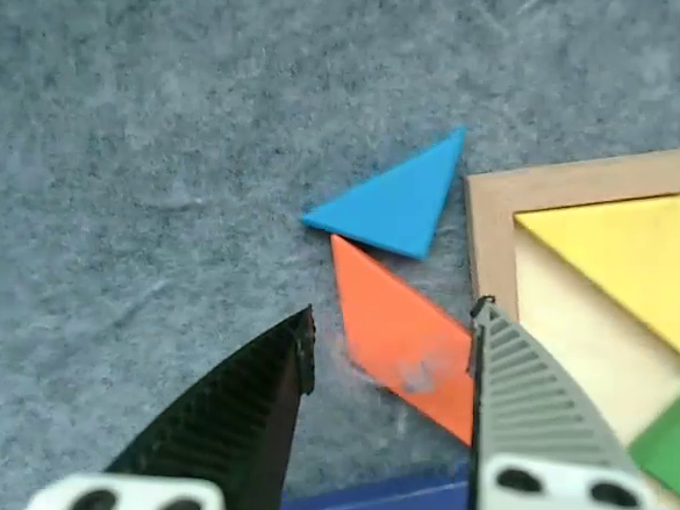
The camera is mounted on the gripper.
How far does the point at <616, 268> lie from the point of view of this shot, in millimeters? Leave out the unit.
131
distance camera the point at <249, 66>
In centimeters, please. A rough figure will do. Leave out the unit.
13
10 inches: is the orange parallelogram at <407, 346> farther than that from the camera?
no
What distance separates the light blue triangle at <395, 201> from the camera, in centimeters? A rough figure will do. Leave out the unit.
13
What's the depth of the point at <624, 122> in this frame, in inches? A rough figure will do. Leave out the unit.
5
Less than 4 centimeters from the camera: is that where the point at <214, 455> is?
no
